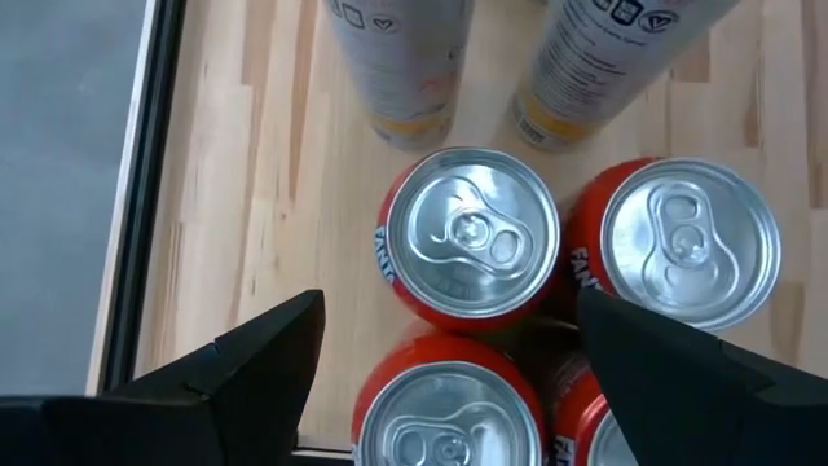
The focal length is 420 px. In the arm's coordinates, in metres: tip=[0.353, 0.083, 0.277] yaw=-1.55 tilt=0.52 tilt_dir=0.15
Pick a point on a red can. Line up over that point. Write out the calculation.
Red can: at (446, 396)
Going straight down, the gripper lands at: (454, 309)
Offset right in the image ~ -0.003 m
Offset up in the image ~ -0.026 m
Image right, in the arm's axes = (cos(yaw), sin(yaw)) = (cos(-1.55), sin(-1.55)) = (0.021, -1.000)
Image up, in the arm's axes = (-sin(yaw), cos(yaw)) = (1.000, 0.021)
Move = offset right * image right + offset up * image up = -0.003 * (0.021, -1.000) + (-0.026) * (1.000, 0.021) = (-0.026, 0.002) m
Target = tip + move = (0.353, 0.083) + (-0.026, 0.002) = (0.327, 0.085) m
Length of the move = sqrt((-0.026)**2 + 0.002**2) = 0.026 m
Lined up before the move (within 0.02 m)? 0.026 >= 0.02, so no
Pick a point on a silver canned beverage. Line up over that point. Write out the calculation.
Silver canned beverage: at (670, 237)
Going straight down, the gripper lands at: (454, 309)
Offset right in the image ~ 0.067 m
Offset up in the image ~ 0.021 m
Image right, in the arm's axes = (cos(yaw), sin(yaw)) = (cos(-1.55), sin(-1.55)) = (0.021, -1.000)
Image up, in the arm's axes = (-sin(yaw), cos(yaw)) = (1.000, 0.021)
Move = offset right * image right + offset up * image up = 0.067 * (0.021, -1.000) + 0.021 * (1.000, 0.021) = (0.022, -0.067) m
Target = tip + move = (0.353, 0.083) + (0.022, -0.067) = (0.375, 0.016) m
Length of the move = sqrt(0.022**2 + (-0.067)**2) = 0.071 m
Lined up before the move (within 0.02 m)? 0.071 >= 0.02, so no
